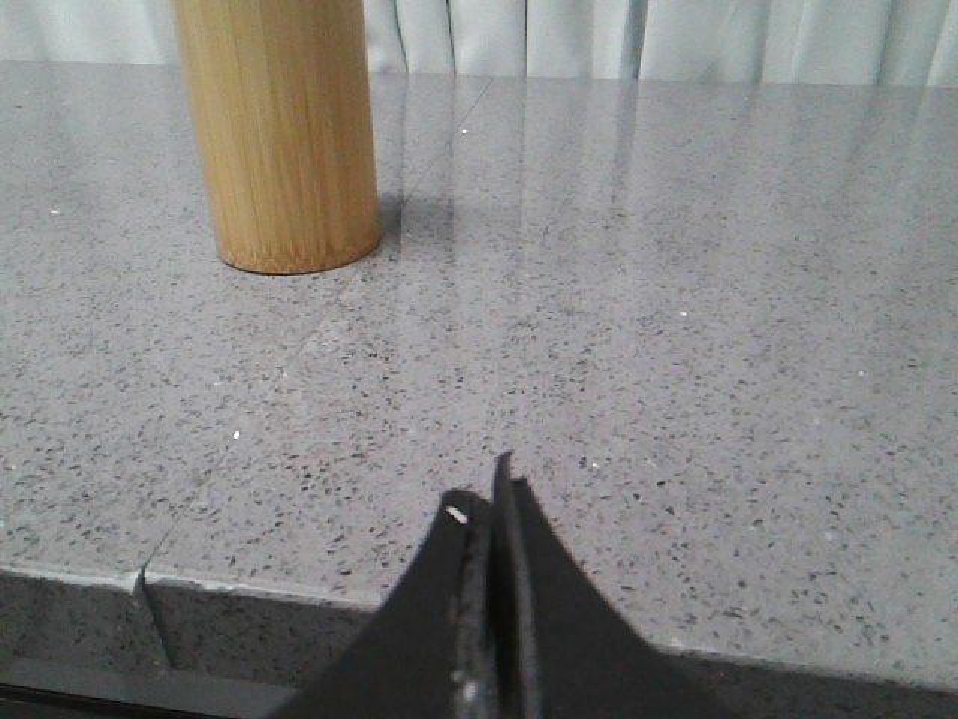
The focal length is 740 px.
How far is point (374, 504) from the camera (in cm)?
21.2
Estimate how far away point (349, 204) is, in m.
0.341
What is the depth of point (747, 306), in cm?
31.4
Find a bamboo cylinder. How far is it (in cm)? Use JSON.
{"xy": [274, 68], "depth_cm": 29.5}
